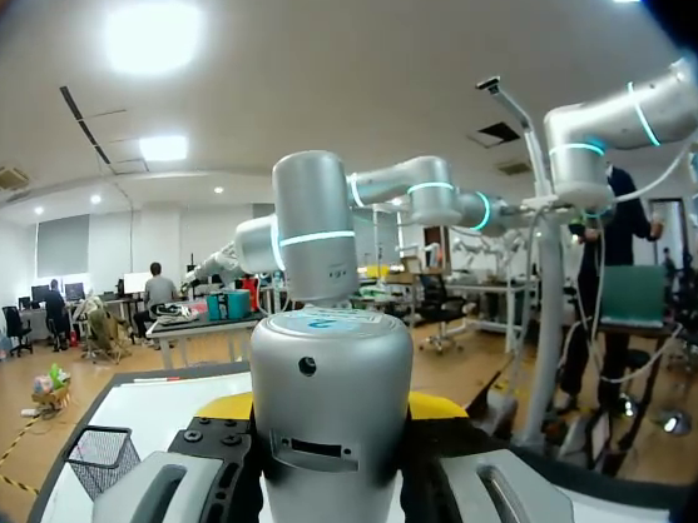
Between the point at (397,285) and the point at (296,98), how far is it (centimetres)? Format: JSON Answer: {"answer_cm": 337.6}
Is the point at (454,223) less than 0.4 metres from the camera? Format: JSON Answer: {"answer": false}
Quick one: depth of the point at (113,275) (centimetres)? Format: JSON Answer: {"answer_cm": 342.8}
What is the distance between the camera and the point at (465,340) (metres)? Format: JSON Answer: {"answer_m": 3.057}
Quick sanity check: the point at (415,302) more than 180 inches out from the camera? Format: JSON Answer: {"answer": false}
